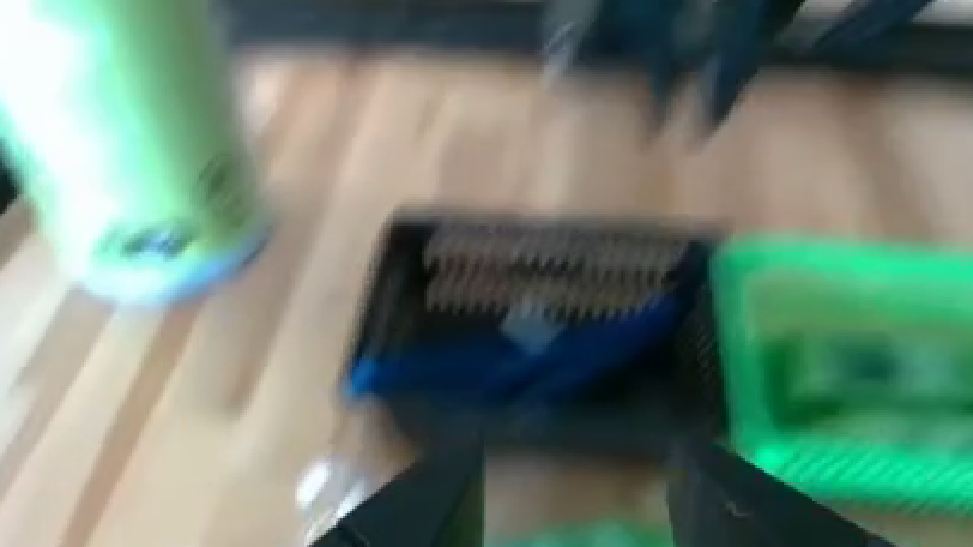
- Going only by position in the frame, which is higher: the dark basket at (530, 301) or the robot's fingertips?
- The dark basket at (530, 301).
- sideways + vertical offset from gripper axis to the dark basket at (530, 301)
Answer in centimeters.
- 0.1cm to the left / 5.6cm down.
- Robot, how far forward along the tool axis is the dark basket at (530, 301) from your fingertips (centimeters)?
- Roughly 27.1cm.
